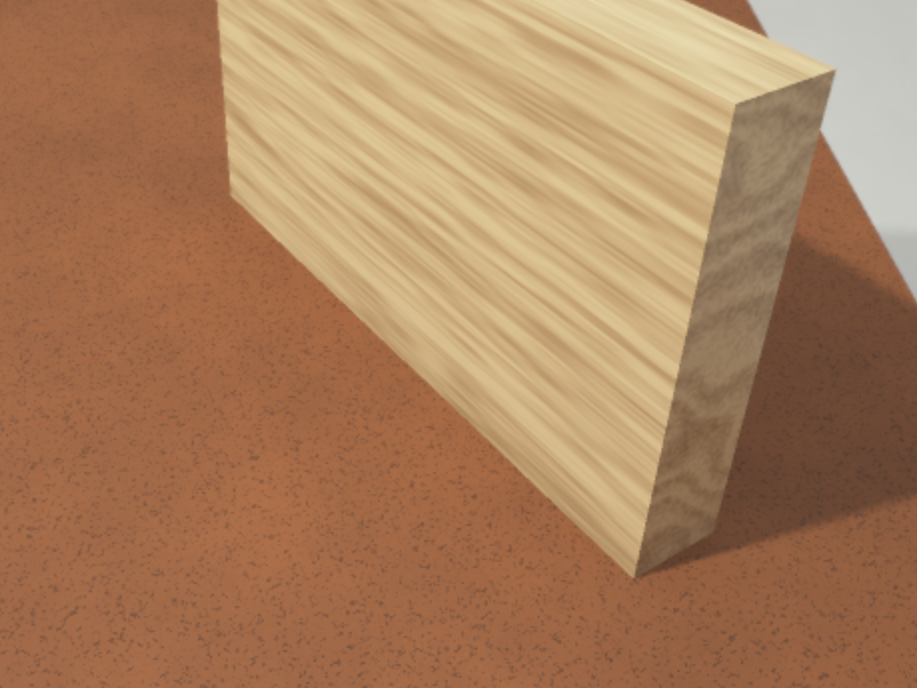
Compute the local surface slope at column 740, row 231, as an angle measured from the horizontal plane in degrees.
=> 90 degrees.
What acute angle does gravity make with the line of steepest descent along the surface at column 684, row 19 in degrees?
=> 90 degrees.
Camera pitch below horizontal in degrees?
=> 38 degrees.
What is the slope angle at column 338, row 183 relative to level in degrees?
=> 90 degrees.
